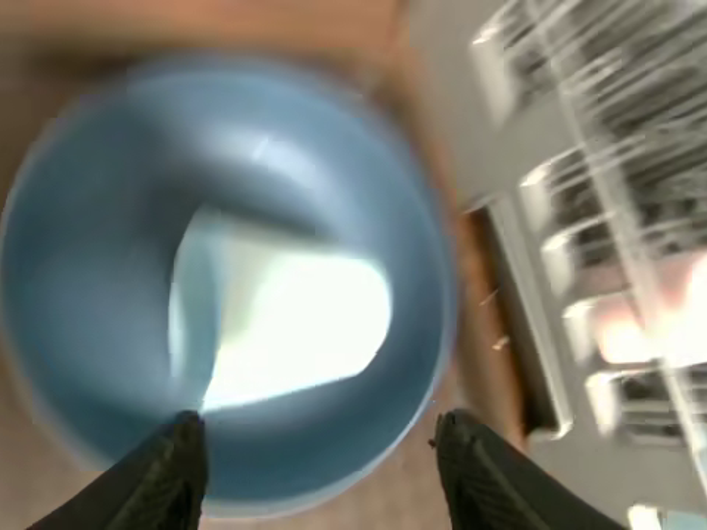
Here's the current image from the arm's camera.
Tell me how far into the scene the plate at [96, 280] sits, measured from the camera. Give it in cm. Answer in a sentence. The z-distance from the camera to the plate at [96, 280] is 22 cm.
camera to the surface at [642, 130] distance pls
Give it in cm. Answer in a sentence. Looking through the camera, the surface at [642, 130] is about 42 cm away.
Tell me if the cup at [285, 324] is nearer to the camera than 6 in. no
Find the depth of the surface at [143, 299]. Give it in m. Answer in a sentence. From the lens, the surface at [143, 299] is about 0.23 m away.
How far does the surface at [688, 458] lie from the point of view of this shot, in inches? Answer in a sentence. Along the camera's viewing axis, the surface at [688, 458] is 9 in out.
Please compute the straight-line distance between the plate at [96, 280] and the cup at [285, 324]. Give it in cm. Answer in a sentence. The plate at [96, 280] and the cup at [285, 324] are 9 cm apart.
